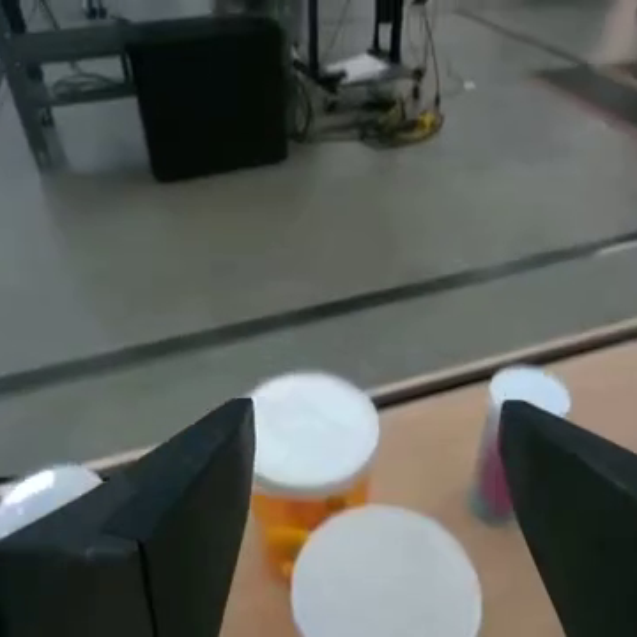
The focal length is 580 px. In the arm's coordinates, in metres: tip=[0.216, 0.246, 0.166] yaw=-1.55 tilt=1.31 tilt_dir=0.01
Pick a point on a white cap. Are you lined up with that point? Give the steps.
White cap: at (383, 577)
Spot straight below the gripper: (362, 573)
Error right in the image: about 0.005 m
Error up in the image: about -0.001 m
Image right, in the arm's axes = (cos(yaw), sin(yaw)) = (cos(-1.55), sin(-1.55)) = (0.021, -1.000)
Image up, in the arm's axes = (-sin(yaw), cos(yaw)) = (1.000, 0.021)
Move = error right * image right + error up * image up = 0.005 * (0.021, -1.000) + (-0.001) * (1.000, 0.021) = (-0.001, -0.005) m
New position = tip + move = (0.216, 0.246) + (-0.001, -0.005) = (0.215, 0.241) m
Distance to move = sqrt((-0.001)^2 + (-0.005)^2) = 0.005 m
Lined up (within 0.02 m)? 0.005 < 0.02, so yes
